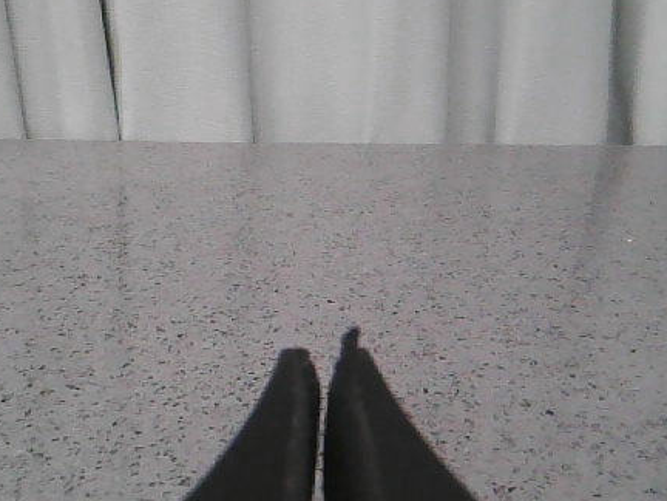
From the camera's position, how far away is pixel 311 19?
1.931 feet

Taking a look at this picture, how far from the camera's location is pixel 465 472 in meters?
0.261

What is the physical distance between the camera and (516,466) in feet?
0.866

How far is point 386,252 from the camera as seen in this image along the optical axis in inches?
16.57

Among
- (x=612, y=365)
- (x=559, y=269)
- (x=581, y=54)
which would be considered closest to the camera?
(x=612, y=365)

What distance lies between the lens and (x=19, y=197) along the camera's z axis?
492 mm

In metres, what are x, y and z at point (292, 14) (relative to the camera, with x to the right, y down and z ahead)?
(-0.032, -0.187, 0.591)

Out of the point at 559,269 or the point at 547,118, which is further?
the point at 547,118

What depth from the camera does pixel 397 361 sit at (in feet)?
1.054

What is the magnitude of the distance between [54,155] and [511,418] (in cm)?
42.1

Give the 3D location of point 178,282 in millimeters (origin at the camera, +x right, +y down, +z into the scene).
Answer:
(-78, 16, 384)

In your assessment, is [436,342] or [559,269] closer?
[436,342]

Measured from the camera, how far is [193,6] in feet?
1.814

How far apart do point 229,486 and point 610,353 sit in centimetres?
28.4

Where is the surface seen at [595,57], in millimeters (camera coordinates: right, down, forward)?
(210, -155, 606)

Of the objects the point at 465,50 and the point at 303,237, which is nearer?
the point at 303,237

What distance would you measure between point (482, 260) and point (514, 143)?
23.7 cm

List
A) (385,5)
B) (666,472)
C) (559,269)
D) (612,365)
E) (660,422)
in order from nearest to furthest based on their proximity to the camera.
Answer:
(666,472), (660,422), (612,365), (559,269), (385,5)

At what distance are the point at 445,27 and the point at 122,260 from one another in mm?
316

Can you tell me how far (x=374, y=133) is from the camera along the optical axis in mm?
607

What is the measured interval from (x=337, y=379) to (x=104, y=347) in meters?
0.246

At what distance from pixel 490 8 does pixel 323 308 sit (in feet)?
1.120

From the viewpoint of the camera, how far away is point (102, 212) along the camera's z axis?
0.469 metres
